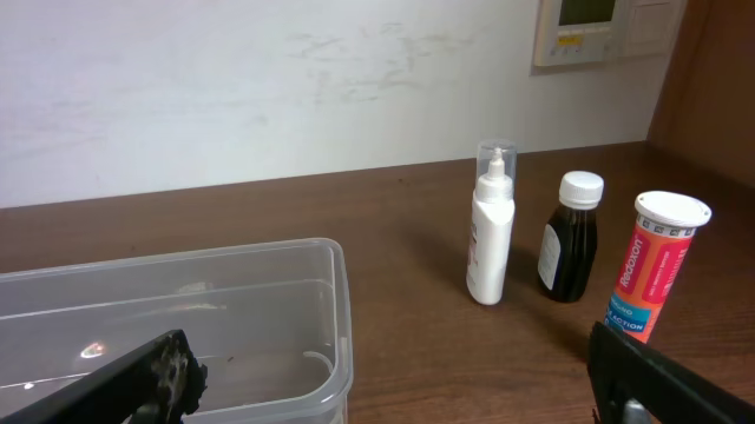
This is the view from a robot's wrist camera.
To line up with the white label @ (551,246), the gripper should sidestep right.
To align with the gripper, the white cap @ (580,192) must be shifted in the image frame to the left.
